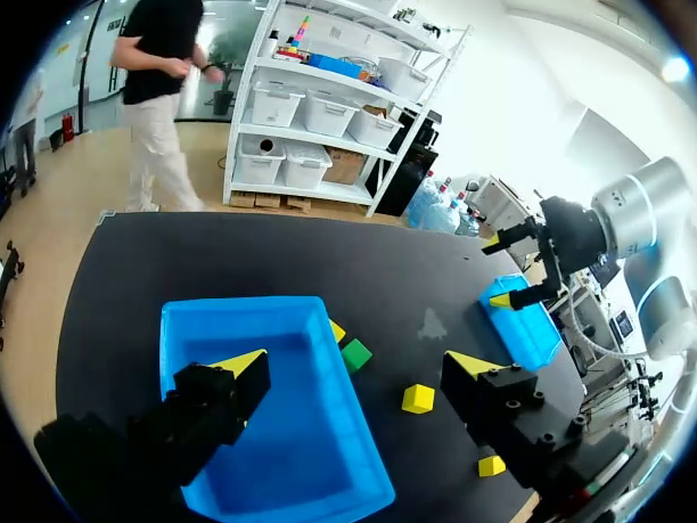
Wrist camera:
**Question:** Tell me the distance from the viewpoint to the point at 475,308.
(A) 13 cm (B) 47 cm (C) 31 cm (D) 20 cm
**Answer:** B

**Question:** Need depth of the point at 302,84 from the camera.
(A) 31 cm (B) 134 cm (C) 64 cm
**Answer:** B

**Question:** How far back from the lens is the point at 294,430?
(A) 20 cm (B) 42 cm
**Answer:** A

